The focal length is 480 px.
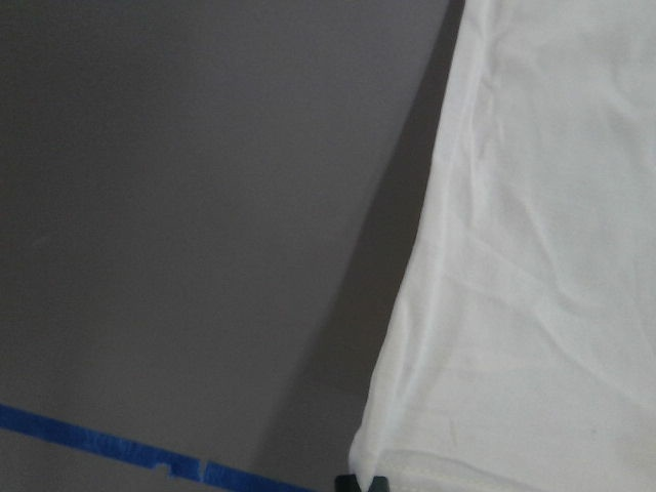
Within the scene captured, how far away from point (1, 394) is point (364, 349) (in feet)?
0.50

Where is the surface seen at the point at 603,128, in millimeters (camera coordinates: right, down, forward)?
(112, -49, 195)

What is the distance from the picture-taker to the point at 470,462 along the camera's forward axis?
7.91 inches

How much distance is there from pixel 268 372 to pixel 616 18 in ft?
0.67

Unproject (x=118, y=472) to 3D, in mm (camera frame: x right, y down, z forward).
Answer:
(-88, 93, 199)

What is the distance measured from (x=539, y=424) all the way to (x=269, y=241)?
13.8cm

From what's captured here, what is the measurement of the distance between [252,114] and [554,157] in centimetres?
12.4

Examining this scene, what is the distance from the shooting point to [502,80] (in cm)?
19.3

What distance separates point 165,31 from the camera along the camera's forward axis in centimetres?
19.0

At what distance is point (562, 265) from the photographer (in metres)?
0.20

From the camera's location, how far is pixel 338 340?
7.83 inches

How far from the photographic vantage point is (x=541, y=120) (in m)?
0.19

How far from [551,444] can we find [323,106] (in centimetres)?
17.2

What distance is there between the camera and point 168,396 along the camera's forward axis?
200 millimetres

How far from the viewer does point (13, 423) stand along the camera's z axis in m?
0.20

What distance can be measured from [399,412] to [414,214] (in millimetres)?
82

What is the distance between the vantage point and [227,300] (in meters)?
0.20

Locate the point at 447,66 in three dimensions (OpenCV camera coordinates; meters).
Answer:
(0.048, -0.074, 0.193)
